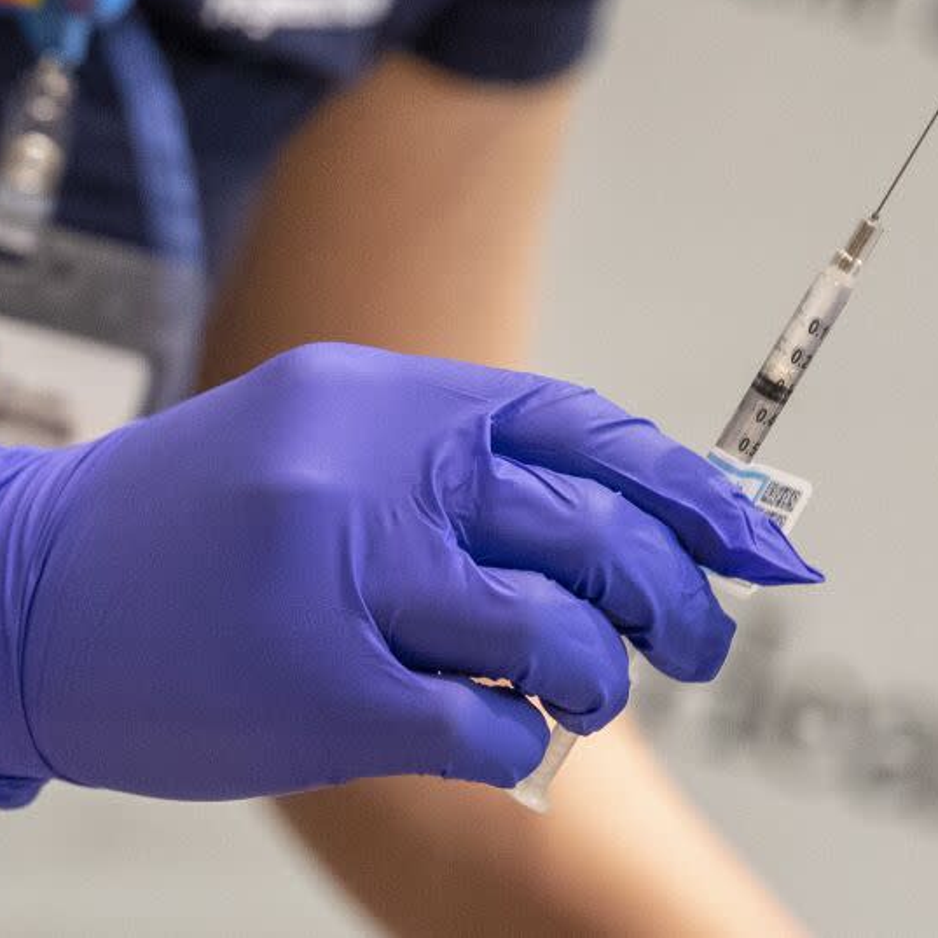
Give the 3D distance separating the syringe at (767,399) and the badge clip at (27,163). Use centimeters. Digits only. 19.5
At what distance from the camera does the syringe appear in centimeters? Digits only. 41.6
